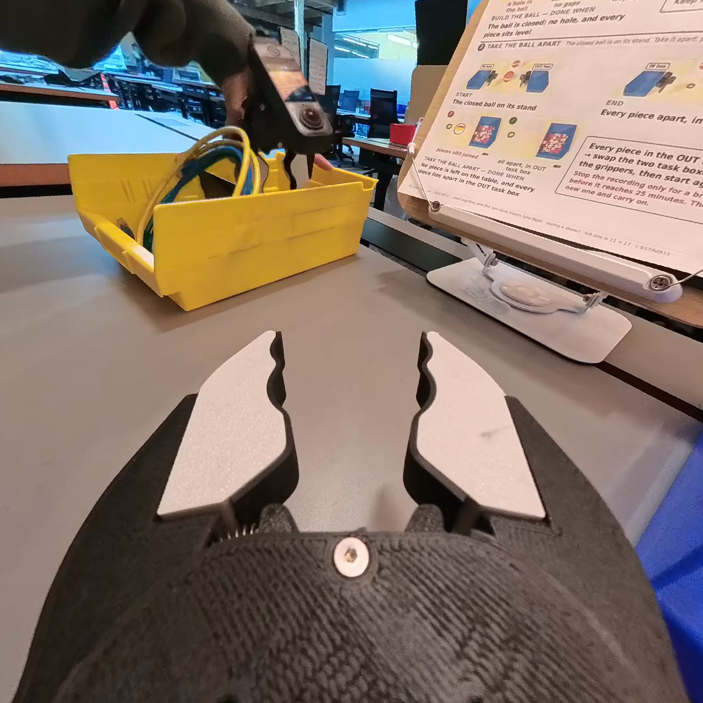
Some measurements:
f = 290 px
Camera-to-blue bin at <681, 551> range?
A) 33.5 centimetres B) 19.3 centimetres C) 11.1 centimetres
C
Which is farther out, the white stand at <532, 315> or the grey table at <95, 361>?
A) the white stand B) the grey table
A
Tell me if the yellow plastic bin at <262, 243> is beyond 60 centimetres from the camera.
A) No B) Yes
A
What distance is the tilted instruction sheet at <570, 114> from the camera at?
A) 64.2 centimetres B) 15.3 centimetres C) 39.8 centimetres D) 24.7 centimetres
D
